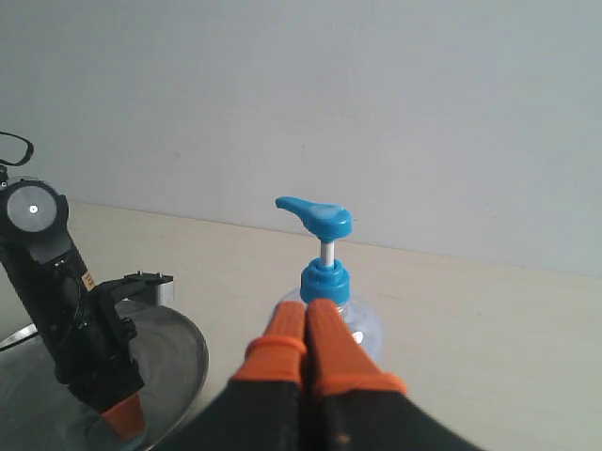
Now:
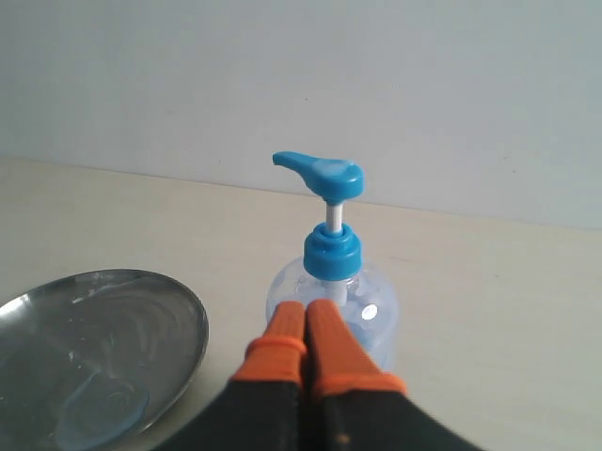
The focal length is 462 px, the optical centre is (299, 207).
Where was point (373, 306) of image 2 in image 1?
[360, 333]
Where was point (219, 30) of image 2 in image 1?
[226, 83]
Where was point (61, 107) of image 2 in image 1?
[74, 148]
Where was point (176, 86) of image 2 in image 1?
[183, 132]
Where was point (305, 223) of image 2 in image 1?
[300, 260]
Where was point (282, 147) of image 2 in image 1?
[280, 189]
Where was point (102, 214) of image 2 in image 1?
[108, 249]
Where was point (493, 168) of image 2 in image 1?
[475, 213]
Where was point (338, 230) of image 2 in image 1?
[330, 265]
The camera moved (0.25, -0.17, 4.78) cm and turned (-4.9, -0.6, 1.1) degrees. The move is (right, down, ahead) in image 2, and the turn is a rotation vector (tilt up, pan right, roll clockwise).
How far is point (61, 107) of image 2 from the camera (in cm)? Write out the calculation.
In image 1: (74, 148)
Lens distortion: small
With the camera's turn undone = (74, 148) rotated by (4.9, 0.6, -1.1) degrees = (75, 112)
Disparity in x = 75 − 61 = 14 px
Pixels from centre = 75 − 299 = -224 px
Depth = (focal length × move right − pixels from centre × move ahead) / disparity = (462 × 0.25 − (-224) × 4.78) / 14 = (115.5 − (-1070.72)) / 14 = 1186.22 / 14 = 84.7 cm
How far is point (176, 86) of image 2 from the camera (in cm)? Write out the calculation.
In image 1: (183, 132)
Lens distortion: small
With the camera's turn undone = (183, 132) rotated by (4.9, 0.6, -1.1) degrees = (184, 93)
Disparity in x = 184 − 176 = 8 px, too small to triangulate
Estimated depth ≈ 73.9 cm
